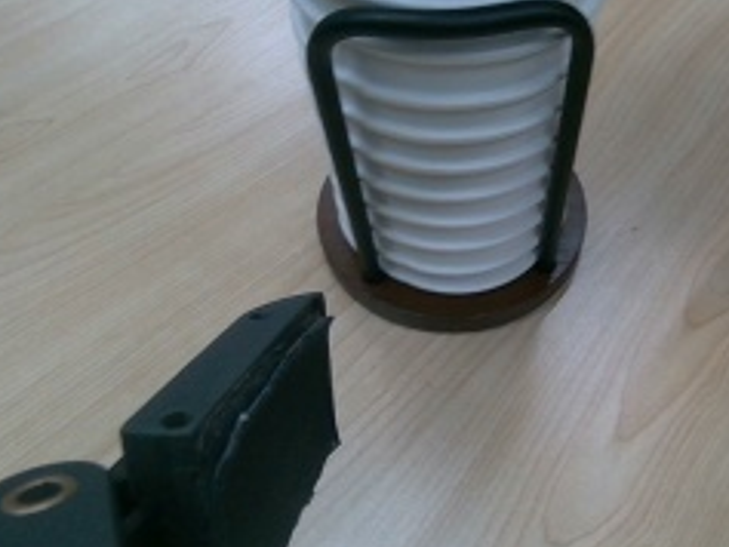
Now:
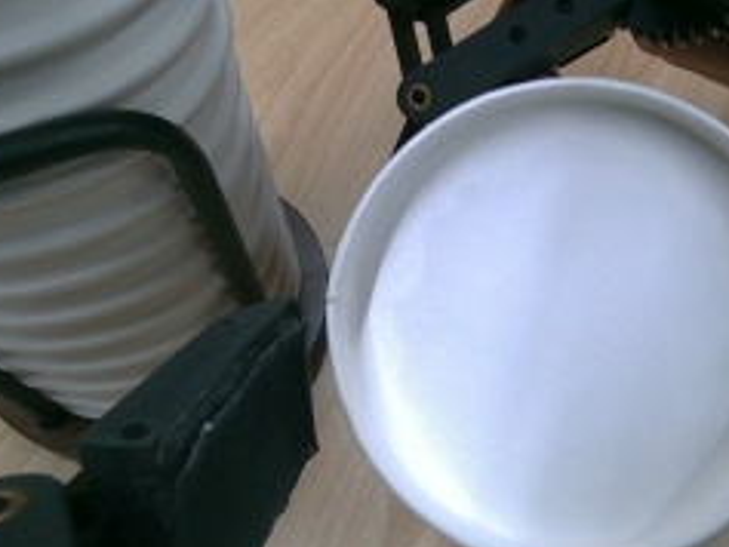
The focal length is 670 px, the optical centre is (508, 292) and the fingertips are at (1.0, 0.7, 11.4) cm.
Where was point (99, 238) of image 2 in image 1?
[493, 105]
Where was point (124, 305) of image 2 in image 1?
[479, 170]
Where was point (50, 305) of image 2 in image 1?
[434, 155]
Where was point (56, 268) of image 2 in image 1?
[459, 122]
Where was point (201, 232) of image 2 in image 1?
[557, 120]
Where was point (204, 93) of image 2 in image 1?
[595, 7]
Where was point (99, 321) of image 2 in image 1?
[457, 178]
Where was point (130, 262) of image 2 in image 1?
[500, 133]
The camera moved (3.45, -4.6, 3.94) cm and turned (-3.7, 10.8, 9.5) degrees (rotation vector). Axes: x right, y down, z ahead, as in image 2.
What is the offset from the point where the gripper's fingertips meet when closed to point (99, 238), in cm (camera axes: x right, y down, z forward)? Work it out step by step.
Match in image 1: (493, 105)
Lens distortion: small
With the camera's turn undone = (493, 105) rotated by (3.7, -10.8, -9.5) degrees = (327, 68)
Shift in x = 327 − 99 = 228 px
Pixels from centre = 327 − 508 = -181 px
Depth = (focal length × move right − pixels from centre × move ahead) ÷ shift = (670 × 3.45 − (-181) × 3.94) ÷ 228 = (2311.5 − (-713.14)) ÷ 228 = 3024.64 ÷ 228 = 13.3 cm
Right of the camera = (x − centre x) × depth ÷ focal length = (99 − 508) × 13.3 ÷ 670 = -8.1 cm
Down from the camera = (y − centre y) × depth ÷ focal length = (238 − 292) × 13.3 ÷ 670 = -1.1 cm
Offset = (right, down, depth) − fingertips = (-8.1, -1.1, 13.3) − (1.0, 0.7, 11.4) = (-9.1, -1.8, 1.9) cm
If I closed now, would that point be between the fingertips? no
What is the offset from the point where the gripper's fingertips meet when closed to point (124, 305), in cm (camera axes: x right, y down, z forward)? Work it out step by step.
Match in image 1: (479, 170)
Lens distortion: small
With the camera's turn undone = (479, 170) rotated by (3.7, -10.8, -9.5) degrees = (324, 138)
Shift in x = 324 − 124 = 200 px
Pixels from centre = 324 − 508 = -184 px
Depth = (focal length × move right − pixels from centre × move ahead) ÷ shift = (670 × 3.45 − (-184) × 3.94) ÷ 200 = (2311.5 − (-724.96)) ÷ 200 = 3036.46 ÷ 200 = 15.2 cm
Right of the camera = (x − centre x) × depth ÷ focal length = (124 − 508) × 15.2 ÷ 670 = -8.7 cm
Down from the camera = (y − centre y) × depth ÷ focal length = (305 − 292) × 15.2 ÷ 670 = 0.3 cm
Offset = (right, down, depth) − fingertips = (-8.7, 0.3, 15.2) − (1.0, 0.7, 11.4) = (-9.7, -0.4, 3.8) cm
If I closed now, would that point be between the fingertips? no
